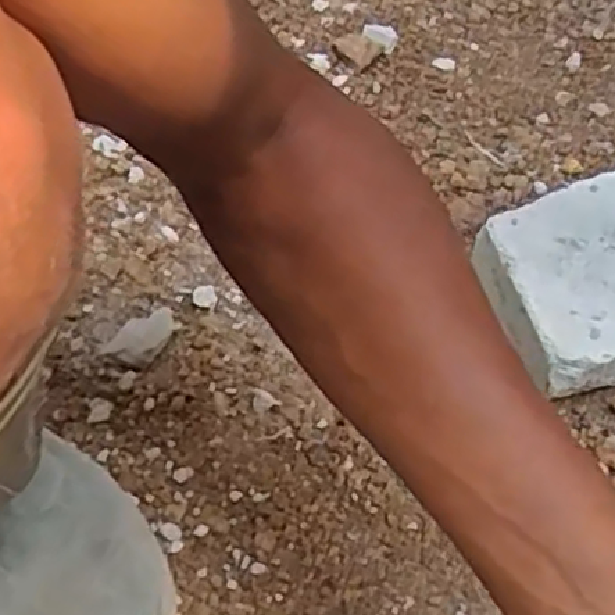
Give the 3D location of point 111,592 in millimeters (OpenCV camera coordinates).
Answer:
(-98, 145, 449)

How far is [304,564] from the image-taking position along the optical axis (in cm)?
49.4

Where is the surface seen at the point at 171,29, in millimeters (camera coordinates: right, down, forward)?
(-37, -76, 228)

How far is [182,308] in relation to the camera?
22.88 inches

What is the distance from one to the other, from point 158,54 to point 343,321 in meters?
0.121

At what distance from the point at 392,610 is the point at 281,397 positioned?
0.144 meters

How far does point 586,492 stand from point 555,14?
1.751ft

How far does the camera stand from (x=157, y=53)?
0.229 metres

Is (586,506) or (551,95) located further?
(551,95)

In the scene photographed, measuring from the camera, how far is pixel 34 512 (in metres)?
0.471

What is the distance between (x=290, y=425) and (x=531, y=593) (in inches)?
9.89

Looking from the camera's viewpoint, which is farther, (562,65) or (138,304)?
(562,65)

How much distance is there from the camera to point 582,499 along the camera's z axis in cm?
29.6

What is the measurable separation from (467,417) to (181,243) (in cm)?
36.0

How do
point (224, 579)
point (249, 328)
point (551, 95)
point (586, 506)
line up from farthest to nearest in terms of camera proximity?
1. point (551, 95)
2. point (249, 328)
3. point (224, 579)
4. point (586, 506)

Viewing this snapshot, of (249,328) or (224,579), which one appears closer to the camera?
(224,579)

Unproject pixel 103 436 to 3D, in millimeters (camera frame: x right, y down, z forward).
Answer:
(-125, 80, 545)

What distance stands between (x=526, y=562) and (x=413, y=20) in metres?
0.539

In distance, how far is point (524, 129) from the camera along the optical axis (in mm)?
635

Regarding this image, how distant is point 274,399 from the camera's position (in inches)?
21.14

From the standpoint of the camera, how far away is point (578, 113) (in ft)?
2.125

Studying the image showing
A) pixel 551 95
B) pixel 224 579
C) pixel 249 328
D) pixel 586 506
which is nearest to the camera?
pixel 586 506

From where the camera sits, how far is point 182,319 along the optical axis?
577mm
